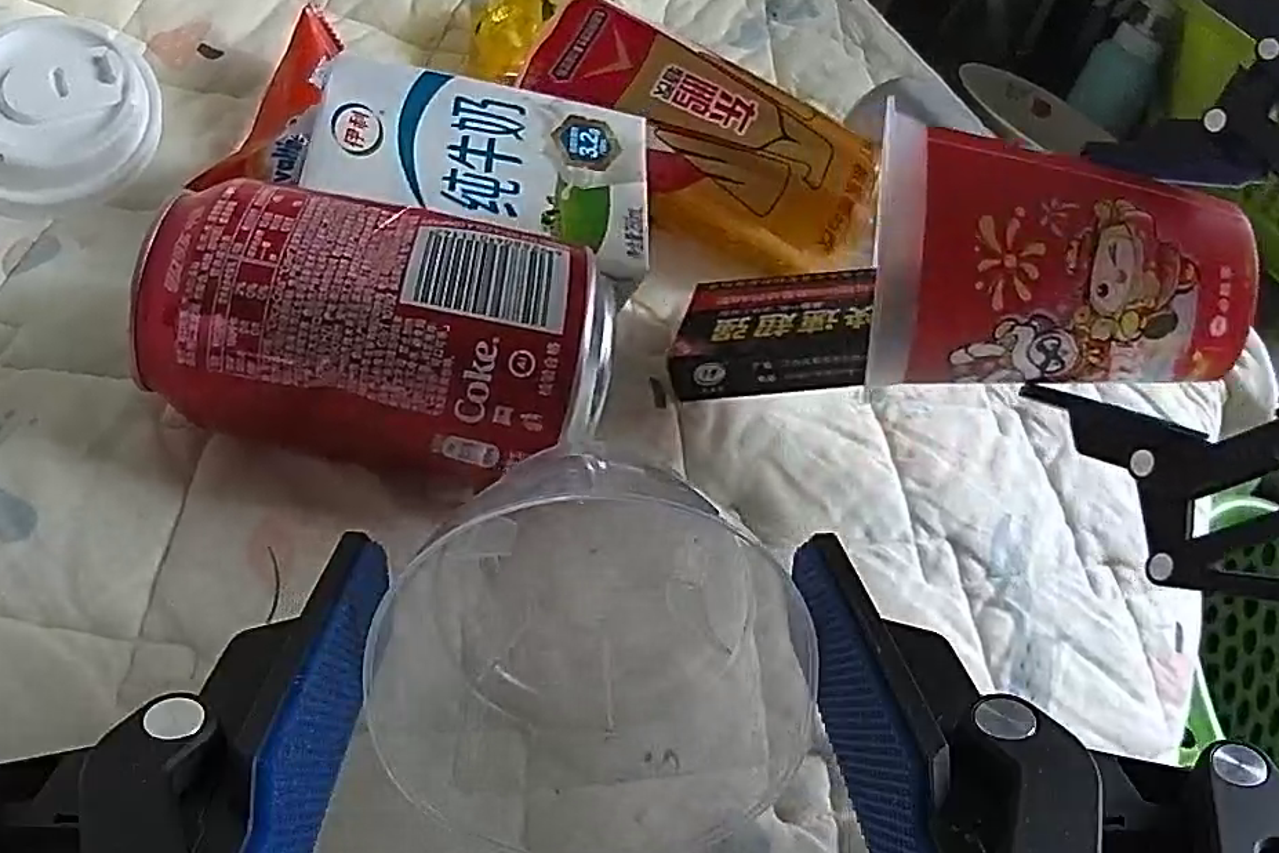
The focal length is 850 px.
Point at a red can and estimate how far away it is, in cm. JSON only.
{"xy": [358, 330], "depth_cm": 18.1}
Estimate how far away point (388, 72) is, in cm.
25.0
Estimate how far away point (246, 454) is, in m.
0.212
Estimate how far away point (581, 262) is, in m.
0.202
